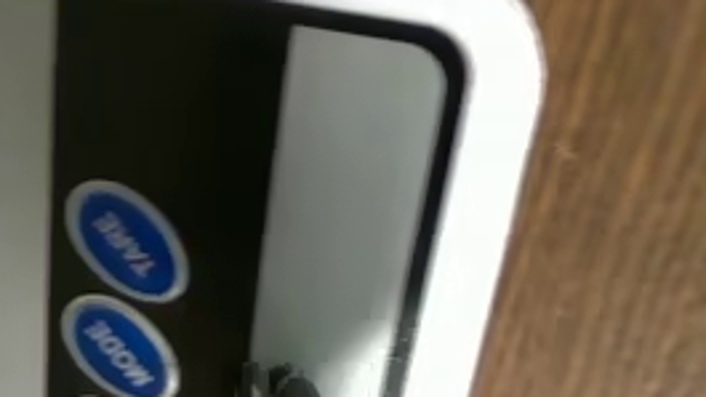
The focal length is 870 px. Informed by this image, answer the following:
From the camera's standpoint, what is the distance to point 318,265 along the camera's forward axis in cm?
9.0

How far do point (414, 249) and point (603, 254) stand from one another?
0.082 feet

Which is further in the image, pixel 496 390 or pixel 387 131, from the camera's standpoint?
pixel 496 390

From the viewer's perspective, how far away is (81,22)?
0.270ft

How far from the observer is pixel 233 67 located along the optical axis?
0.270 feet

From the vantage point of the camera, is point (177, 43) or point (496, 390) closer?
point (177, 43)

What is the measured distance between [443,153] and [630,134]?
0.024 meters

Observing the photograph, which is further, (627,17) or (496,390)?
(496,390)

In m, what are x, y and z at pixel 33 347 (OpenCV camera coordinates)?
(-0.037, 0.017, 0.100)

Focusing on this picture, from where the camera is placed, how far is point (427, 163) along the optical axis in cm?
8.4

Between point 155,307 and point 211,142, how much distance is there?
2.1cm

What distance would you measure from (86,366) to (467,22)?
0.191 feet

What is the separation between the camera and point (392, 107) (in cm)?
8.2

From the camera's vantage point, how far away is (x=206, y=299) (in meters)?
0.094

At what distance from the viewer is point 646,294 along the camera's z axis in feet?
0.331

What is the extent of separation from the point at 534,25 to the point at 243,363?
0.048 meters

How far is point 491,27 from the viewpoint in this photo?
3.10 inches

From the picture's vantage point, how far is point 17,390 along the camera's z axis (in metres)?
0.103

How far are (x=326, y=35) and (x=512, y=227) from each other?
0.035 metres

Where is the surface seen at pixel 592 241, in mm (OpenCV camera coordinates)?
(27, 5, 100)

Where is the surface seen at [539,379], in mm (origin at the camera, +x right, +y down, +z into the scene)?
(22, 22, 108)
